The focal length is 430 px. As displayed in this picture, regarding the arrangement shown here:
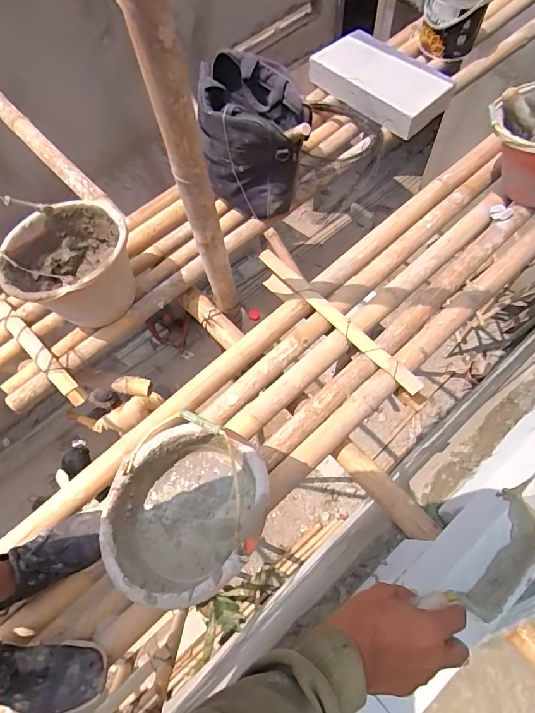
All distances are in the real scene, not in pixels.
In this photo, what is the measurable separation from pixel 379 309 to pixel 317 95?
82.5 centimetres

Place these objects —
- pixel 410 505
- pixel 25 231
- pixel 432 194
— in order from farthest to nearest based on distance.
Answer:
pixel 432 194 > pixel 25 231 > pixel 410 505

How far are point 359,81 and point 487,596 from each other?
1.345m

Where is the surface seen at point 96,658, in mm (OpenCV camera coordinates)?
(-315, 559, 774)

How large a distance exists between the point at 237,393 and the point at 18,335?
1.861ft

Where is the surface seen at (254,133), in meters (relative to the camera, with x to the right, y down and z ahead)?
(-0.029, -0.504, 0.990)

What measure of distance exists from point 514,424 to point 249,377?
62.5 cm

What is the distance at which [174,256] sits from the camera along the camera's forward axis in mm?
1157

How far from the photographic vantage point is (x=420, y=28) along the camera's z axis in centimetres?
149.0

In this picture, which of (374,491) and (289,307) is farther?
(289,307)

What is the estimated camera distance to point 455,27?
4.568ft

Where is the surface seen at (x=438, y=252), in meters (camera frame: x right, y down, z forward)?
(0.445, -0.267, 1.104)

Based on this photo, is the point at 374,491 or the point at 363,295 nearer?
the point at 374,491

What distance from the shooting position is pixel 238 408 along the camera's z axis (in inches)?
38.36

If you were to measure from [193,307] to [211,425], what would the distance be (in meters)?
0.586

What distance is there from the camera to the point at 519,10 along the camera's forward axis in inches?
67.89

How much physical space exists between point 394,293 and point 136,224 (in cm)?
72.7

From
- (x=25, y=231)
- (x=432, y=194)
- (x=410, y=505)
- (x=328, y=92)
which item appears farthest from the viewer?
(x=328, y=92)

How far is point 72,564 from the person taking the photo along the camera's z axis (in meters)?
0.815

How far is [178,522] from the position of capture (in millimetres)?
774

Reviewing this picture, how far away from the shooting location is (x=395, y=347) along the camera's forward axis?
99.7 centimetres

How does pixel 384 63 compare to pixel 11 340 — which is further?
pixel 384 63

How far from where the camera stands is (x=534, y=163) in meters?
1.024
